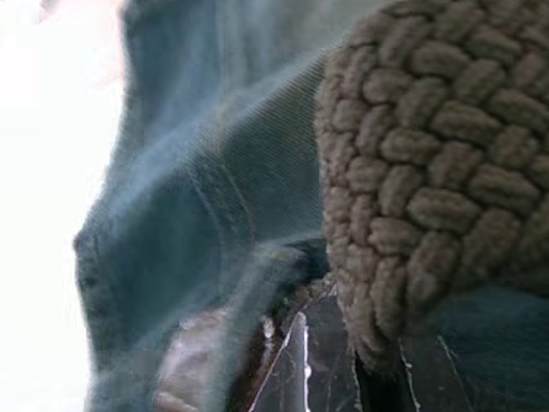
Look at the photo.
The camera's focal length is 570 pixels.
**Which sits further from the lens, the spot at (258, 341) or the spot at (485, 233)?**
spot at (258, 341)

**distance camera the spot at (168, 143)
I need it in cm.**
23.1

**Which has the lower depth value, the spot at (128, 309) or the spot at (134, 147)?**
spot at (128, 309)

